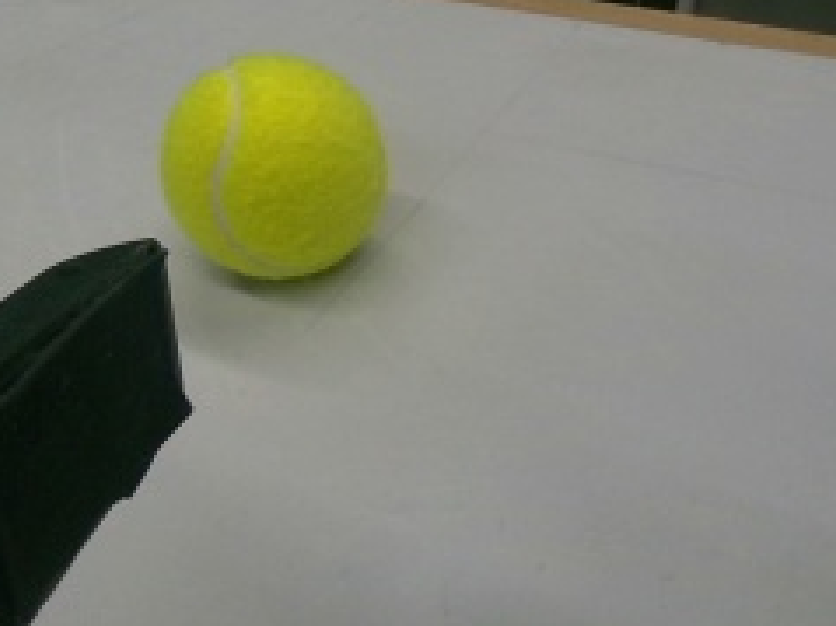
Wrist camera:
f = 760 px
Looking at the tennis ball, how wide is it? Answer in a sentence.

The width of the tennis ball is 0.061 meters.

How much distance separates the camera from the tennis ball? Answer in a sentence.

The distance from the camera to the tennis ball comes out to 0.200 meters.

